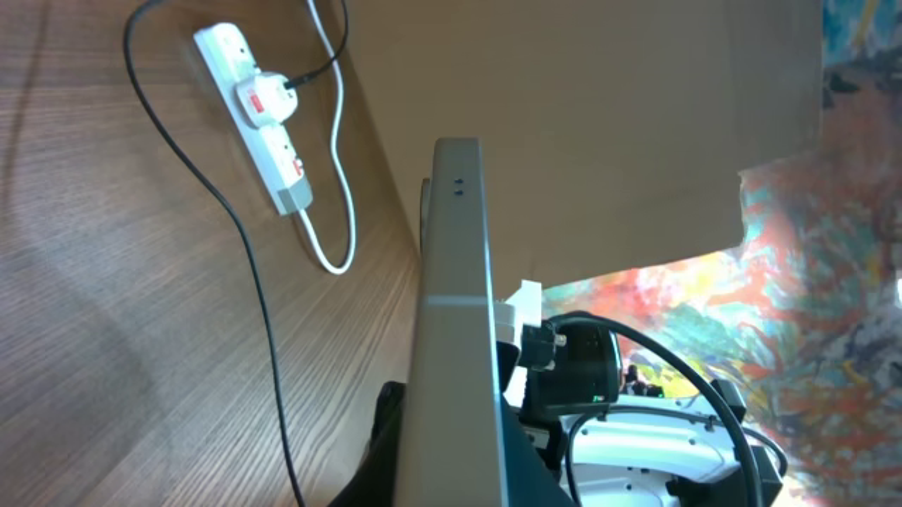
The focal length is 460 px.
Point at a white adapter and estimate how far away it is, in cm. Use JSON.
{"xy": [258, 99], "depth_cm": 44.9}
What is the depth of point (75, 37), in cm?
32.6
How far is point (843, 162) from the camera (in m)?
2.12
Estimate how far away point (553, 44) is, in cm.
78.7
